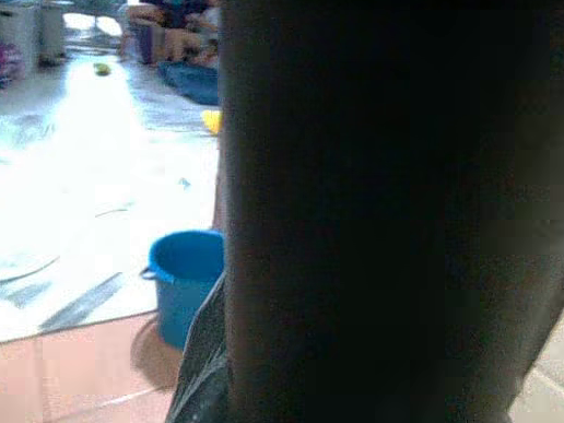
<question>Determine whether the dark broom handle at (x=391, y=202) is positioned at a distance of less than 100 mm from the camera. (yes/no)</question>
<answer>yes</answer>
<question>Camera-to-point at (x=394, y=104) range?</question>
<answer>about 56 mm</answer>
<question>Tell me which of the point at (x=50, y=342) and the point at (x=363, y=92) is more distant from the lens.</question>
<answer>the point at (x=50, y=342)</answer>
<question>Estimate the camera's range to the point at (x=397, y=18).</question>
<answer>about 53 mm</answer>
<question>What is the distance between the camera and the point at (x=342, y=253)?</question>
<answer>about 66 mm</answer>
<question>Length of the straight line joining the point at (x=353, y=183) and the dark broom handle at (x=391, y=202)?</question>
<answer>about 6 mm</answer>
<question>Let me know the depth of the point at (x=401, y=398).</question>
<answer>about 75 mm</answer>
